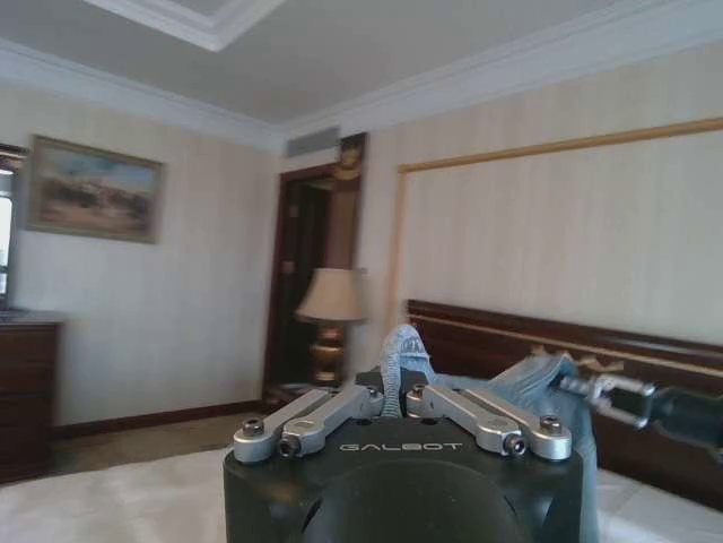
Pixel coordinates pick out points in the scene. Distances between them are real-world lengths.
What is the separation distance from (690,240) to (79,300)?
3497 mm

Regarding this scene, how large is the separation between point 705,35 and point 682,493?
65.29 inches

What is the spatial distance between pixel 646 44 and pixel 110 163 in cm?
321.8

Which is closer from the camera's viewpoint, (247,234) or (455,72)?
(455,72)

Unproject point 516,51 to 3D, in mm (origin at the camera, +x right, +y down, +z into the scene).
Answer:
(769, -1125, 2215)

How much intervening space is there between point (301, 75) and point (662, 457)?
271.6 centimetres

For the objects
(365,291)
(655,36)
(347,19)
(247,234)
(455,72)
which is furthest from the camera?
(247,234)

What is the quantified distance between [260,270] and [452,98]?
223.2 centimetres

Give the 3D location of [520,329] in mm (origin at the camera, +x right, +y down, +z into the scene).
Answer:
(722, 244, 2045)

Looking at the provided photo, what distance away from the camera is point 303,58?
257.6 cm

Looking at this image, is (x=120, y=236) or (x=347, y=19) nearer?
(x=347, y=19)

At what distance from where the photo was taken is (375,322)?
2.884 metres

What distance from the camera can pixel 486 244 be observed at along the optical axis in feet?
7.488

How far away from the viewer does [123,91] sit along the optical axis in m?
3.147

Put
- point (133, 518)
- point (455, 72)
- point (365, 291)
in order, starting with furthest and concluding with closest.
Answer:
point (365, 291)
point (455, 72)
point (133, 518)

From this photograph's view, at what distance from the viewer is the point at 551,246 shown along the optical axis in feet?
6.625

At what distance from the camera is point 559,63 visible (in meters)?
2.048

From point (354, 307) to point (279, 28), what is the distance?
5.178ft

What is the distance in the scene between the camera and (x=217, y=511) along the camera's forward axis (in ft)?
4.246

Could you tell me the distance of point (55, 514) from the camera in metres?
1.176

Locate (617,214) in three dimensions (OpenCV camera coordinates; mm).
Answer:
(1043, -255, 1816)

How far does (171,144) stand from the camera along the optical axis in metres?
3.385

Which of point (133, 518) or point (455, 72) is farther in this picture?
point (455, 72)
